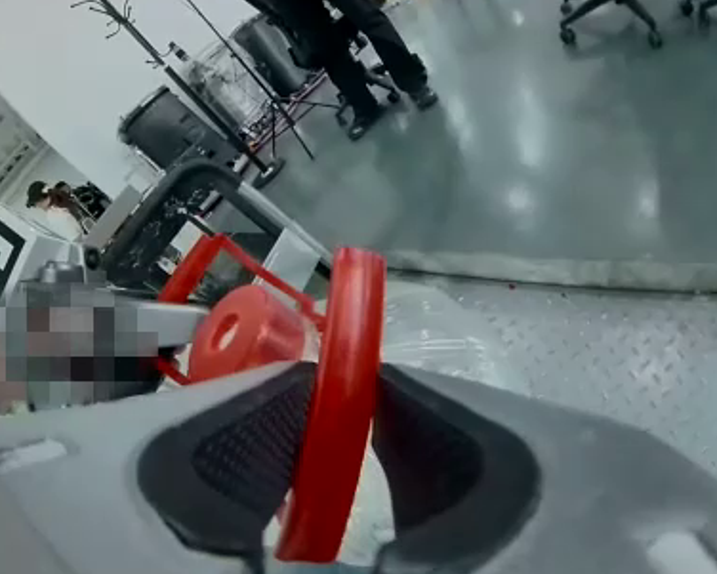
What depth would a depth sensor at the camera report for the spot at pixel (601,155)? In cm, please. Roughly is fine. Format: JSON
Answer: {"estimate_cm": 56}
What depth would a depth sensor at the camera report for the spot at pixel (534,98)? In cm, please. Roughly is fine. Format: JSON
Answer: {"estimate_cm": 77}
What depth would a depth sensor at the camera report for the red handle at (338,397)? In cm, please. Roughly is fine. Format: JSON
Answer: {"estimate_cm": 10}
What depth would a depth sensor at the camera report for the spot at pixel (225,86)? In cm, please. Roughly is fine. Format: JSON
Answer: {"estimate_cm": 194}
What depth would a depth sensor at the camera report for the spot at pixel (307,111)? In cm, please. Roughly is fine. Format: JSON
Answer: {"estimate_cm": 218}
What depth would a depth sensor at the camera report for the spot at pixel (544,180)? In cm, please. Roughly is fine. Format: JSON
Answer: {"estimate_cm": 65}
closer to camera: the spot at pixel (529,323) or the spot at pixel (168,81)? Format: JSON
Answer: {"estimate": "spot at pixel (529,323)"}
